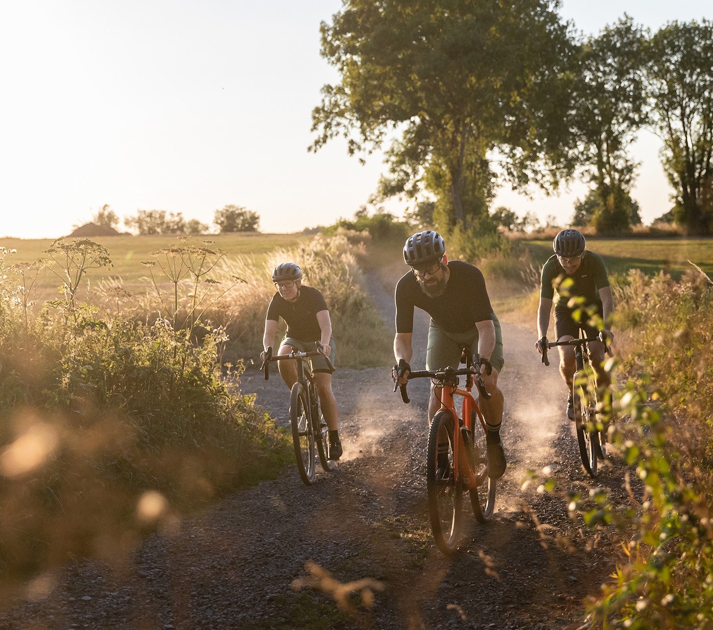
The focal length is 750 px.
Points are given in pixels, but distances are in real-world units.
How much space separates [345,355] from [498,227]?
33.5 m

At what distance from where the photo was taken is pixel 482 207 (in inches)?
1567

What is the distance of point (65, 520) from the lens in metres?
5.77

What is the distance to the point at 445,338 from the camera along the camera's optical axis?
6352 mm

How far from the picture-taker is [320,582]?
509 centimetres

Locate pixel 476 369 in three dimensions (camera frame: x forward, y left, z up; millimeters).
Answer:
(5297, -847, -388)

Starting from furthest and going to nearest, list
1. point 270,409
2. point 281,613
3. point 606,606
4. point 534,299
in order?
point 534,299 → point 270,409 → point 281,613 → point 606,606

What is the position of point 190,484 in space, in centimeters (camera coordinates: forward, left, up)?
(701, 155, -158)

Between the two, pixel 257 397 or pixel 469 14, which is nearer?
pixel 257 397

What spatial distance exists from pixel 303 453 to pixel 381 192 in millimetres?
35606

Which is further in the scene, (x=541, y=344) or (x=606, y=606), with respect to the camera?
(x=541, y=344)

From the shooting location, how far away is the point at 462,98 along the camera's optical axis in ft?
116

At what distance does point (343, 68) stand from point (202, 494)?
32620mm

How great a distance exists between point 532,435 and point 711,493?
188 inches

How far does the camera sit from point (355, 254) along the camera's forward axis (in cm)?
3894

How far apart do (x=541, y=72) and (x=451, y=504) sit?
112 ft

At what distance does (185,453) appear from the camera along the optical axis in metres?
7.30

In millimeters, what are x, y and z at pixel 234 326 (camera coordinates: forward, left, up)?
(16672, 2720, -262)

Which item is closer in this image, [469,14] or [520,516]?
[520,516]

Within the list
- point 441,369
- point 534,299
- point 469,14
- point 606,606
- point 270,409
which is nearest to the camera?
point 606,606

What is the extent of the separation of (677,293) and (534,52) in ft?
81.3

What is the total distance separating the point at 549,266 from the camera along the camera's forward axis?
7531 mm

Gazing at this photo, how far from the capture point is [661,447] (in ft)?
8.21
